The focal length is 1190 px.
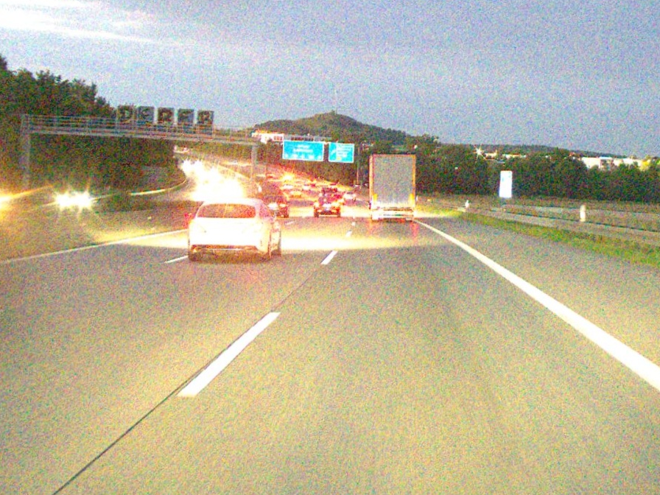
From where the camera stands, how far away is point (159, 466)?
22.5ft

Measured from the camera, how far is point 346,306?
16.7 metres

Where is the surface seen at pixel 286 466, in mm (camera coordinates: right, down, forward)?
(-242, 1185, 6866)

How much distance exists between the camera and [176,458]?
710 centimetres

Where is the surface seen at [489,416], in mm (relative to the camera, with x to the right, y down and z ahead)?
(1126, 1134, 8371)

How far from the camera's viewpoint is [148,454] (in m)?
7.19

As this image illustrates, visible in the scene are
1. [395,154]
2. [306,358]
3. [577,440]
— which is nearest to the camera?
[577,440]

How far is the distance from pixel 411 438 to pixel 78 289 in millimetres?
12707

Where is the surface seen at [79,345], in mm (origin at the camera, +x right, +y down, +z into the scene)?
(-2509, 930, 12347)

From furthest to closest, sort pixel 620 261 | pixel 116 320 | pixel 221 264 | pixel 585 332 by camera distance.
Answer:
pixel 620 261 > pixel 221 264 > pixel 116 320 > pixel 585 332

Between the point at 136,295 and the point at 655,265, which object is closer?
the point at 136,295

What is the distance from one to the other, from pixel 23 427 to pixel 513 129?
6652 centimetres

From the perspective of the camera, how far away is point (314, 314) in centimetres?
1533

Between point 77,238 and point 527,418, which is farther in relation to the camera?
point 77,238

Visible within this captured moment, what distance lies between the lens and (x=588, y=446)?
7312 millimetres

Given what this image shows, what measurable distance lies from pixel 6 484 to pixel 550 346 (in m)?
6.98

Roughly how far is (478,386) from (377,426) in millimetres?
1939

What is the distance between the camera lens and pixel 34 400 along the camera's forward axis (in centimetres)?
910

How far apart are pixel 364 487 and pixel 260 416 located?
2191mm

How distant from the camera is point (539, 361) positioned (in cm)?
1111

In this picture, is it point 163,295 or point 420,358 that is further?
point 163,295

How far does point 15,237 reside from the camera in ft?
99.0

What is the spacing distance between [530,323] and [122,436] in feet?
25.3
